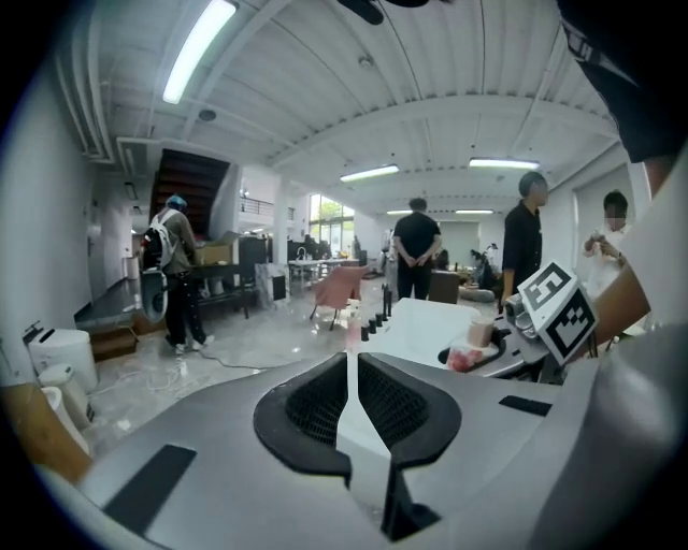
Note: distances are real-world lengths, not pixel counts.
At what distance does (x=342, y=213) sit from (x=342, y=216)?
0.108 m

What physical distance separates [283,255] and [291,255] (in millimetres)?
484

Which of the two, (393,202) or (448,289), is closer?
(448,289)

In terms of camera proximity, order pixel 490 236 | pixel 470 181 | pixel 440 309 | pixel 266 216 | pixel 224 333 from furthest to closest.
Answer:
1. pixel 266 216
2. pixel 490 236
3. pixel 470 181
4. pixel 224 333
5. pixel 440 309

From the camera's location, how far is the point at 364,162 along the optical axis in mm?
2927

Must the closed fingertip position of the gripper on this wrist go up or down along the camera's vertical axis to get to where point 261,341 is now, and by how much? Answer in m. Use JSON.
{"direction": "down", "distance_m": 0.741}

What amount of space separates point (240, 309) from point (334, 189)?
12.523 feet

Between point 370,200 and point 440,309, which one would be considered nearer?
point 440,309

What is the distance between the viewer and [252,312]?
8.201 ft

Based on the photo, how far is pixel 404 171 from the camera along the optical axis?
3.142 meters

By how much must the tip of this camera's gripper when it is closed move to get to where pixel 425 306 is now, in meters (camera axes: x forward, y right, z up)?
(1.387, 0.742, -0.272)

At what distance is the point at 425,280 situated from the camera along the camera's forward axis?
204.6cm

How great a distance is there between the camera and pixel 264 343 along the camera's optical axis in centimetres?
165.6

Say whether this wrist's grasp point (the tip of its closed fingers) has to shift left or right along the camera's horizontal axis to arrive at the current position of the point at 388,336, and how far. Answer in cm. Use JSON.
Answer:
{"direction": "right", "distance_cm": 25.6}

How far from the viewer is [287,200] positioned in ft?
10.493

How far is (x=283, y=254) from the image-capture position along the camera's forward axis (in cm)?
326.5

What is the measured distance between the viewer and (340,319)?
2.434 metres

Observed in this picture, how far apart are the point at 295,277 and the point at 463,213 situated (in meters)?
5.425

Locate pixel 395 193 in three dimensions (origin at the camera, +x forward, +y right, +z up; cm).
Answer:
(448.1, 138.0, 239.1)

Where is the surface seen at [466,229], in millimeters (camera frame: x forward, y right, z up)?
(4360, 3664, 1391)

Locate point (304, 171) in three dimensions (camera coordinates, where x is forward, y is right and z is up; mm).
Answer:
(3279, -1002, 2335)

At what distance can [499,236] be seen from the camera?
3.845 m

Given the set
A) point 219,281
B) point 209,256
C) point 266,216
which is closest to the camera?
point 209,256

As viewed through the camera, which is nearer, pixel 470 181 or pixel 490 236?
pixel 470 181

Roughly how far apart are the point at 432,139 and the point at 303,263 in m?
3.428

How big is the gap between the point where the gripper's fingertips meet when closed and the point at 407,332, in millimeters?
1568

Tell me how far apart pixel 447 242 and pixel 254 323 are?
18.040 ft
